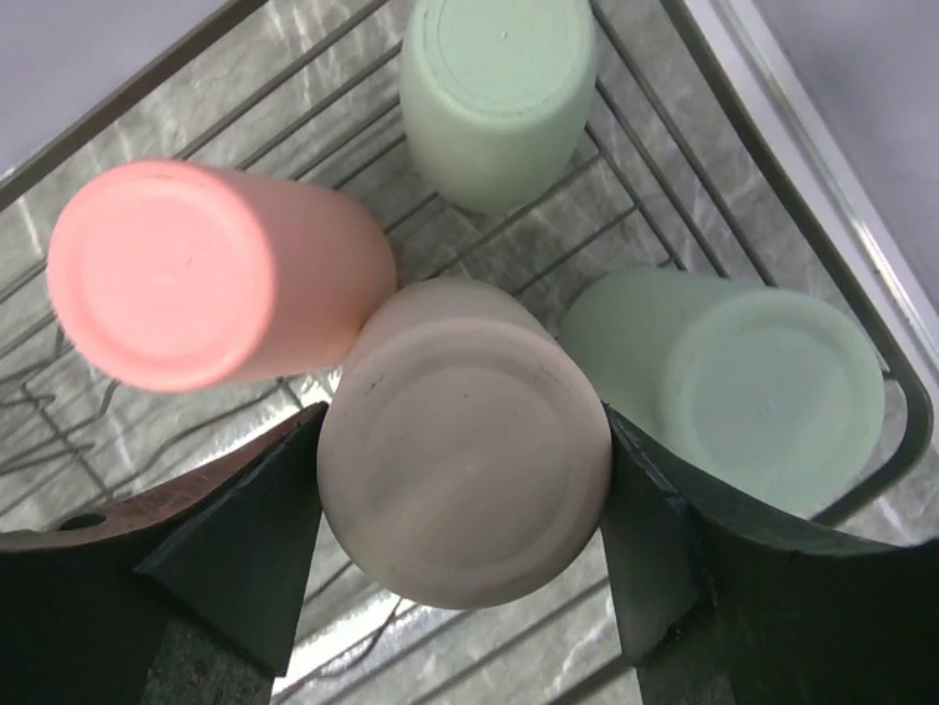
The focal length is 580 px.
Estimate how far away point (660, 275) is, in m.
0.235
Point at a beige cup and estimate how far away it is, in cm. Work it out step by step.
Pixel: (462, 463)
Opposite edges: (352, 559), (561, 349)
Span in pixels = √((561 − 352)² + (559 − 349)²) = 296 px
Actual span ≈ 5.9 cm
Depth = focal length × actual span ÷ span in pixels = 580 × 5.9 ÷ 296 = 11.6 cm
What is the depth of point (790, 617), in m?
0.055
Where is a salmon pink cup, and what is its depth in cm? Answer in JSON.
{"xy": [192, 281], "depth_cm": 14.8}
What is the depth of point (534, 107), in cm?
16.5
